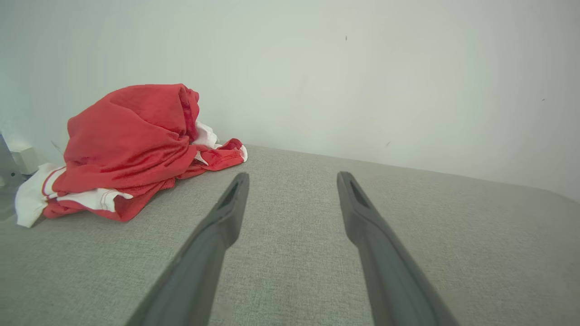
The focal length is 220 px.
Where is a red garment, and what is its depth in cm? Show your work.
Position in the image: (129, 152)
Endpoints: (101, 99), (151, 196)
Apparent size = sqrt((151 - 101)^2 + (196 - 99)^2) = 109 px
Physical size ≈ 13.0 cm
Distance = focal length * physical size / apparent size = 220 * 13.0 / 109 = 26.2 cm
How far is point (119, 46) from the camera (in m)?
0.551
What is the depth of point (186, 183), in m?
0.318
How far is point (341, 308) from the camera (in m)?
0.195
